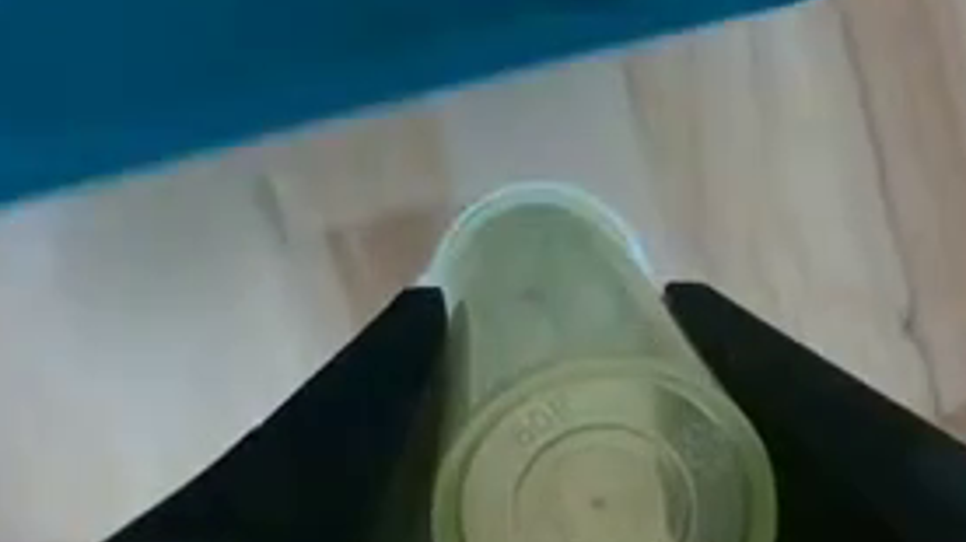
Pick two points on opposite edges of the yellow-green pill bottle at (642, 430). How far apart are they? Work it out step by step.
Real size ~ 2.1 cm
Edge pixels: (442, 430), (754, 430)
Apparent size = 754 - 442 = 312 px
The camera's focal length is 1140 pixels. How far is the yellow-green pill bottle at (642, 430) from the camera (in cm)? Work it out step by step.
Distance from the camera = focal length * real size / apparent size = 1140 * 2.1 / 312 = 7.7 cm
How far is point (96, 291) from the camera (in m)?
0.239
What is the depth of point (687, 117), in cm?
25.7
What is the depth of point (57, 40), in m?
0.235
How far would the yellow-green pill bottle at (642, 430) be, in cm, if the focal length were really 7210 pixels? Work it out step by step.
Distance from the camera = focal length * real size / apparent size = 7210 * 2.1 / 312 = 48.5 cm
